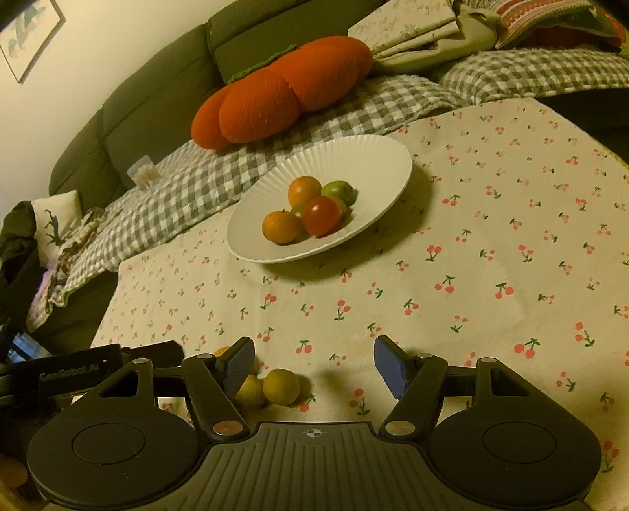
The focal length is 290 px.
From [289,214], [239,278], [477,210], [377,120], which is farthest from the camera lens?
[377,120]

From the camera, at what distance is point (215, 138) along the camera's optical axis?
426 mm

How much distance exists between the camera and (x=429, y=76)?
467 millimetres

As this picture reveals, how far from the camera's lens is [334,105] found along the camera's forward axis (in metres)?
0.414

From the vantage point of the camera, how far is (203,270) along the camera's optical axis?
363mm

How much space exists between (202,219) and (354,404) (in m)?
0.391

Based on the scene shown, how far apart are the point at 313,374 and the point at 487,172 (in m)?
0.251

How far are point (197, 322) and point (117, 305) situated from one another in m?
0.258

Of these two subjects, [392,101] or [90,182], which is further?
[90,182]

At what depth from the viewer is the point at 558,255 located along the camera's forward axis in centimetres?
16.0

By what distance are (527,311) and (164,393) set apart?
0.198 meters

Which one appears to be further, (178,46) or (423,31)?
(178,46)

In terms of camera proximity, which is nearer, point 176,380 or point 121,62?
point 176,380

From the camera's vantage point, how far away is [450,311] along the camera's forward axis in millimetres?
180

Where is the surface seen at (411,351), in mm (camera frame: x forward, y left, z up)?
(175, -61, -50)

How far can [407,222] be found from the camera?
25.4cm

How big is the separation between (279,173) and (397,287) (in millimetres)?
236

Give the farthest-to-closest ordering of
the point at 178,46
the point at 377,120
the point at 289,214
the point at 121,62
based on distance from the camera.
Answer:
the point at 121,62 → the point at 178,46 → the point at 377,120 → the point at 289,214

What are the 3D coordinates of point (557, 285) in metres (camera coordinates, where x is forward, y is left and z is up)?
(0.148, -0.163, -0.009)

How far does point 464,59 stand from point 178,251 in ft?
2.052

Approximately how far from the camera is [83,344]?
2.774 ft

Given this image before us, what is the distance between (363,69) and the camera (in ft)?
1.296

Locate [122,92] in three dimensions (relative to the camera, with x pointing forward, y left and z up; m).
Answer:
(0.817, 0.775, 0.717)
